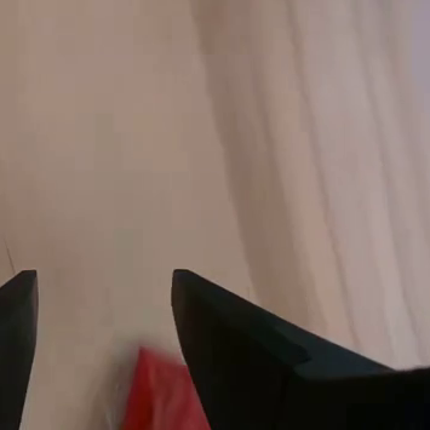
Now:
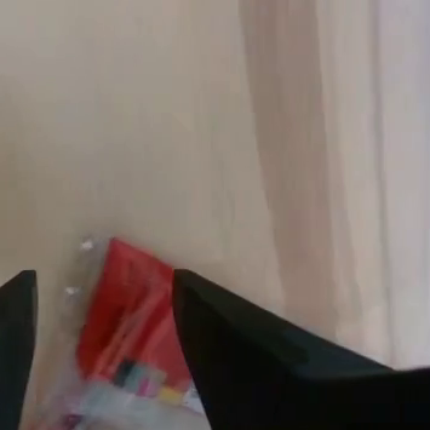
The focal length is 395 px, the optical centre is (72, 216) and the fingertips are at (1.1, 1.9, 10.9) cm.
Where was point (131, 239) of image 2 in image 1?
[155, 346]
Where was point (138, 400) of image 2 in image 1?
out of view
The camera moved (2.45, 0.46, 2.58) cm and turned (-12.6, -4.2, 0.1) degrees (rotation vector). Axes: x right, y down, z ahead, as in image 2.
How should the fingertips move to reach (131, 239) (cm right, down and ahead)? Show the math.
Same point in image 1: (155, 346)
Lens distortion: small
With the camera's turn undone = (155, 346) rotated by (12.6, 4.2, -0.1) degrees = (181, 256)
Parallax in x = 181 - 131 = 50 px
Pixels from centre = 181 - 72 = 109 px
Depth = (focal length × move right - pixels from centre × move ahead) / parallax = (395 × 2.45 - 109 × 2.58) / 50 = (967.75 - 281.22) / 50 = 686.53 / 50 = 13.7 cm
Right of the camera = (x - centre x) × depth / focal length = (131 - 72) × 13.7 / 395 = 2.0 cm
Down from the camera = (y - centre y) × depth / focal length = (239 - 216) × 13.7 / 395 = 0.8 cm
From the fingertips = (right, down, depth) - fingertips = (2.0, 0.8, 13.7) - (1.1, 1.9, 10.9) = (0.9, -1.1, 2.8) cm
Would the fingertips close on that exact spot? no
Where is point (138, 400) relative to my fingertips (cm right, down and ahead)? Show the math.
Same point in image 1: out of view, so can't triangulate
Depth ≈ 13.7 cm
Right of the camera = (x - centre x) × depth / focal length = (138 - 72) × 13.7 / 395 = 2.3 cm
Down from the camera = (y - centre y) × depth / focal length = (400 - 216) × 13.7 / 395 = 6.4 cm
From the fingertips = (right, down, depth) - fingertips = (2.3, 6.4, 13.7) - (1.1, 1.9, 10.9) = (1.2, 4.5, 2.8) cm
Would the fingertips close on that exact spot? no
